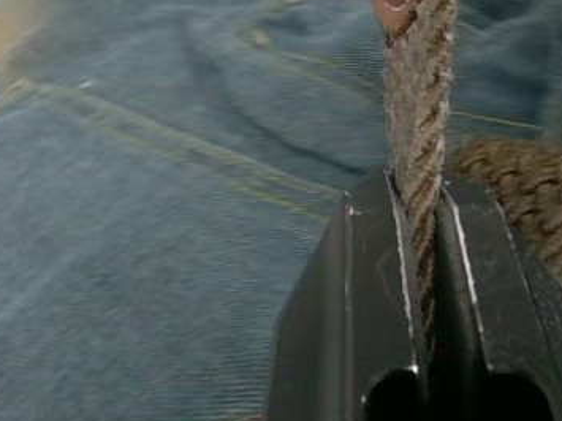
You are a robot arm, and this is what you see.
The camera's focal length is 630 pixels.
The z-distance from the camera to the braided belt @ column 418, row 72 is 71 mm.
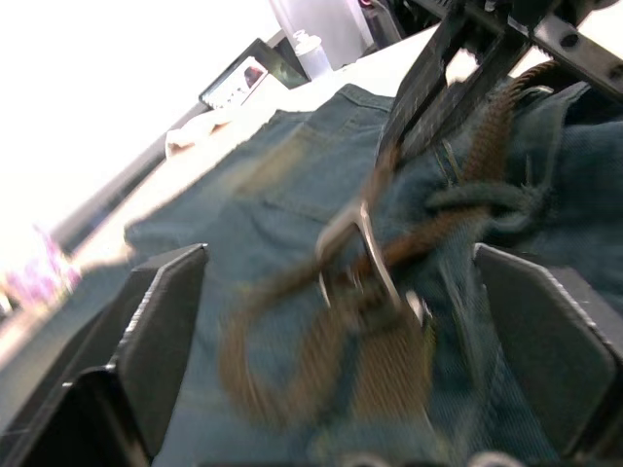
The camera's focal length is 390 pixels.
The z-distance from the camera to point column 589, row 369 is 62 mm.
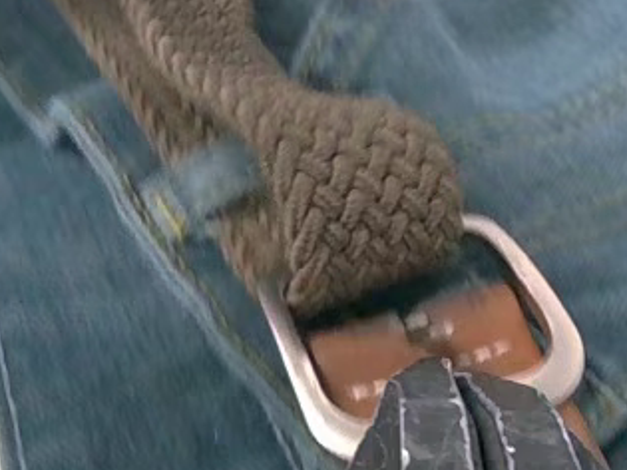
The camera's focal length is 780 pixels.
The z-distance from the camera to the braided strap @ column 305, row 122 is 126 mm.
